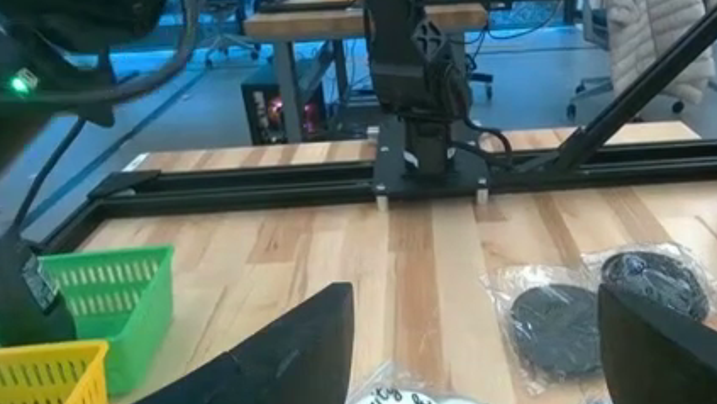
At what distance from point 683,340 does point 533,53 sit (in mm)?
4470

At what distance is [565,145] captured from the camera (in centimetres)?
56.8

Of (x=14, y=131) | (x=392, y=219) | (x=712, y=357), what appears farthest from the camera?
(x=392, y=219)

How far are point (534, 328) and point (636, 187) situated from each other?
27.0 centimetres

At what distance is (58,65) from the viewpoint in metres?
0.266

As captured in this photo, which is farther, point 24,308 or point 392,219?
point 392,219

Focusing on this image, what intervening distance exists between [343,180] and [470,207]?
156 millimetres

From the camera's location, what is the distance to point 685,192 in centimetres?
54.4

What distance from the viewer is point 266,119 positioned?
8.418 ft

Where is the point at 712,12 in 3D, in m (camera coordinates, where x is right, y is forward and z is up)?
(0.338, 0.482, 0.182)

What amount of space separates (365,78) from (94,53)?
2.917m

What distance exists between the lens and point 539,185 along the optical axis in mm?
581

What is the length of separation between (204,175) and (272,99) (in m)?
1.922

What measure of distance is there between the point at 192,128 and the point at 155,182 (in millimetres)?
2819

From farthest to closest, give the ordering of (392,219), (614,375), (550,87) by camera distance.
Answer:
(550,87)
(392,219)
(614,375)

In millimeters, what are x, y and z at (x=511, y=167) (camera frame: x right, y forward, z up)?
(170, 594, 39)

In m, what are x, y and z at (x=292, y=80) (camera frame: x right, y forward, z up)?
(-0.223, 1.976, 0.424)

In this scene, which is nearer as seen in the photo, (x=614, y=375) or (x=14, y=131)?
(x=614, y=375)

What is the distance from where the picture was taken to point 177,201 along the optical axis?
0.630 m

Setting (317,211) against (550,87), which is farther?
(550,87)

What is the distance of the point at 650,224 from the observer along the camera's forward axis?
496mm

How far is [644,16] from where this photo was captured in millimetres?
2413

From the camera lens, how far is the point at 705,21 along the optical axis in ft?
1.589
